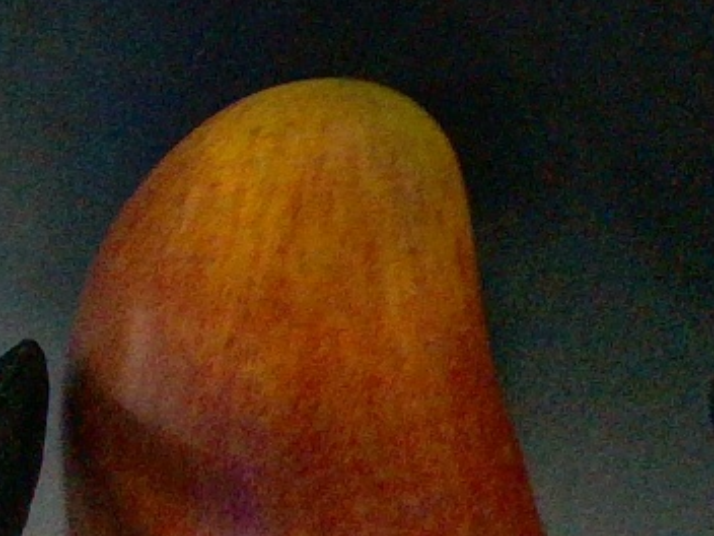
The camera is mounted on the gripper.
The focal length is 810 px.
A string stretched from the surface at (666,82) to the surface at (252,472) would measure 10 cm.
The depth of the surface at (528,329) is 14 cm.
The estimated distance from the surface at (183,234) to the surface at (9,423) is 3 cm.
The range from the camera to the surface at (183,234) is 9 cm.
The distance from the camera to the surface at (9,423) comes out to 9 cm.
